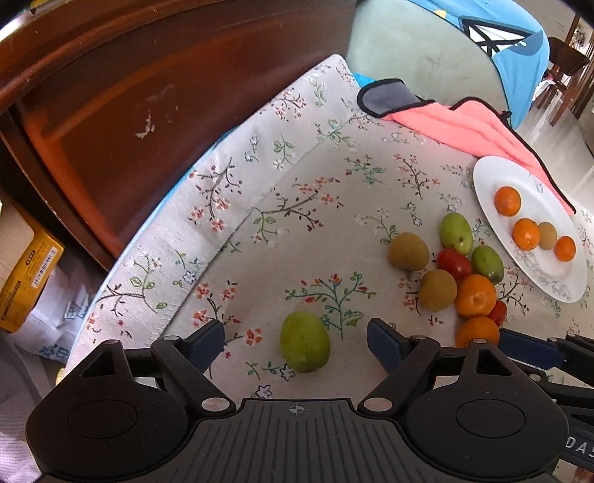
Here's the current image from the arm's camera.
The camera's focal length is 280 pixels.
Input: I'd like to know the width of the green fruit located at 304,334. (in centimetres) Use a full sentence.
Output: The physical width of the green fruit located at 304,334 comes out to 2.7 centimetres.
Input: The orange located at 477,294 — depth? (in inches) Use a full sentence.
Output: Along the camera's viewing axis, the orange located at 477,294 is 6.5 inches out.
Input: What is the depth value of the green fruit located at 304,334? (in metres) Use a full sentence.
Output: In this image, the depth of the green fruit located at 304,334 is roughly 0.147 metres.
